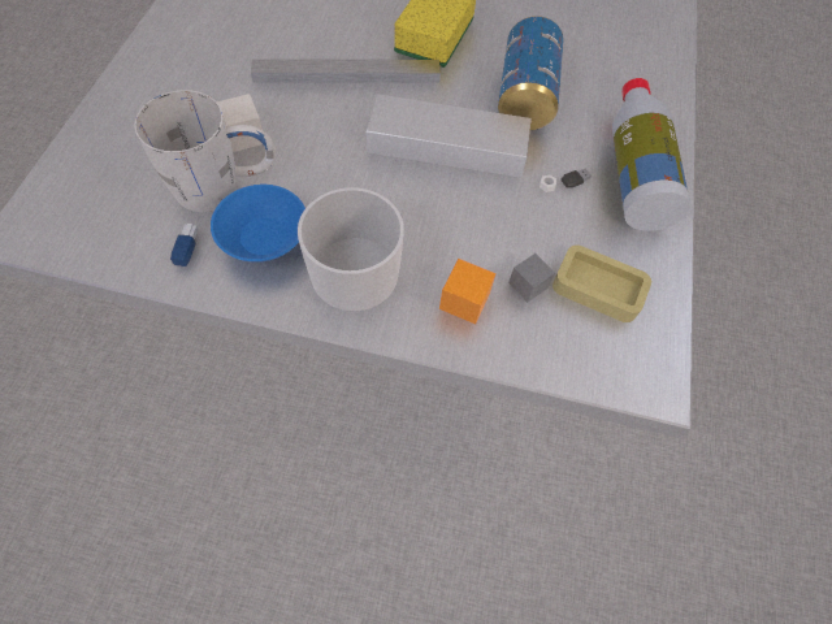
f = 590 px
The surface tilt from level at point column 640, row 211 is 90°.
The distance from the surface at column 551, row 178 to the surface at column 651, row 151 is 4.0 inches.
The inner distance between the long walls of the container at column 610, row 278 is 1.4 inches.
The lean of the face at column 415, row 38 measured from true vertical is 1°.
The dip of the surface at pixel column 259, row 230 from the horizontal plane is 0°.
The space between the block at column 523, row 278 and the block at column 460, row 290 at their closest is 0.9 inches.
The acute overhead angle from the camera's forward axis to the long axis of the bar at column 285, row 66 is 82°.
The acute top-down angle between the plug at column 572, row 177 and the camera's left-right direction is 28°.
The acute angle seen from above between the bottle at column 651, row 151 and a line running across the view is 87°.
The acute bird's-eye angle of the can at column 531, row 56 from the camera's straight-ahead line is 5°.
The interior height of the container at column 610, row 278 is 0.5 inches.
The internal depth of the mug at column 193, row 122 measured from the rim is 3.4 inches.
